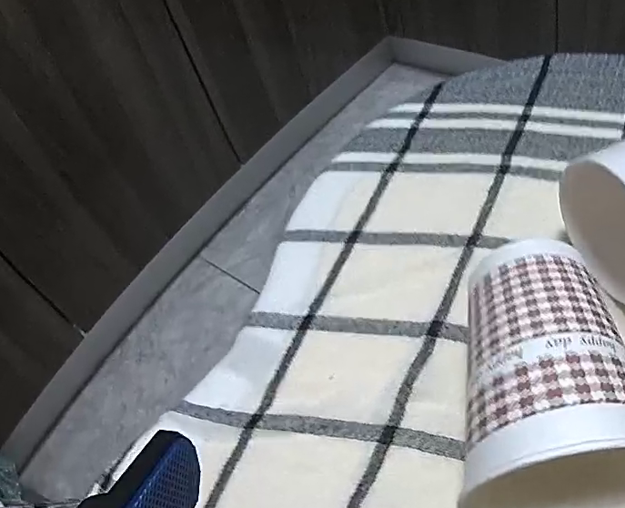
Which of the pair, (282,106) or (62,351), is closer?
(62,351)

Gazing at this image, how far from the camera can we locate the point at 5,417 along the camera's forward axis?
0.785 metres

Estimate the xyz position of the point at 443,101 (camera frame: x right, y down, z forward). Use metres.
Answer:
(0.082, -0.099, 0.344)

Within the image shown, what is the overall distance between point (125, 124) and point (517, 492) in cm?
76.9

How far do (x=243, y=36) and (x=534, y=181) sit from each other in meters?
0.724

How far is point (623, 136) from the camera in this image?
284 mm

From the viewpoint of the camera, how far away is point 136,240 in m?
0.891

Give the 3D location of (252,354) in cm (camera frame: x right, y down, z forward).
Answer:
(-3.0, 4.8, 26.7)

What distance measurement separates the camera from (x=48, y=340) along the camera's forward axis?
81.5 centimetres

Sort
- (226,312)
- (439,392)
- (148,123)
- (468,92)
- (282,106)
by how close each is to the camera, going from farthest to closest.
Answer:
(282,106) → (226,312) → (148,123) → (468,92) → (439,392)

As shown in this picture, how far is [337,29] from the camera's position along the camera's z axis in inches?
40.90

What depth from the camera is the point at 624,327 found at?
21.6cm

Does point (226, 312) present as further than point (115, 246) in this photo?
Yes

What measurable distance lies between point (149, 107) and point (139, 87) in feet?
0.129

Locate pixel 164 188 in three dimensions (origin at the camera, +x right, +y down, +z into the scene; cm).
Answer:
(-24.6, -10.6, 89.3)

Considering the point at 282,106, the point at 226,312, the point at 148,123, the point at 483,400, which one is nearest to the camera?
the point at 483,400

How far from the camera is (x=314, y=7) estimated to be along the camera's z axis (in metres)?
0.968

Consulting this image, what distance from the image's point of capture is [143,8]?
725 millimetres

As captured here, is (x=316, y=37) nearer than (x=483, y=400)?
No

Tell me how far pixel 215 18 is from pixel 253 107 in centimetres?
19.1

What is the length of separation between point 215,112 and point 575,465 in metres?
0.859

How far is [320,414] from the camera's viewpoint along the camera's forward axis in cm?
23.6

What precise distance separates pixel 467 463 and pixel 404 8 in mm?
1072
